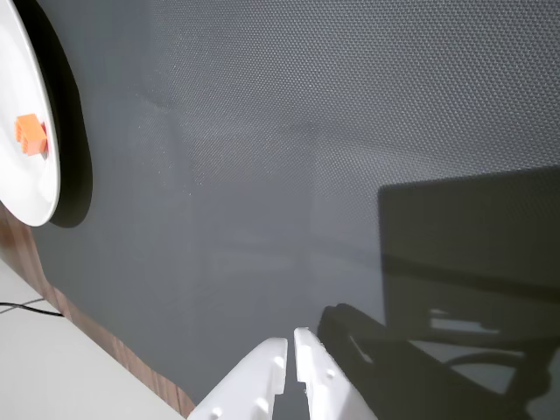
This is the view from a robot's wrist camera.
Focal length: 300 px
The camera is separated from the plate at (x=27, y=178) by 26 cm.
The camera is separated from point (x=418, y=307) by 11 cm.
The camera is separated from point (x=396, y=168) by 10 cm.
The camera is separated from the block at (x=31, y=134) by 21 cm.
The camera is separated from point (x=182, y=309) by 21 cm.
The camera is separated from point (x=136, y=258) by 22 cm.
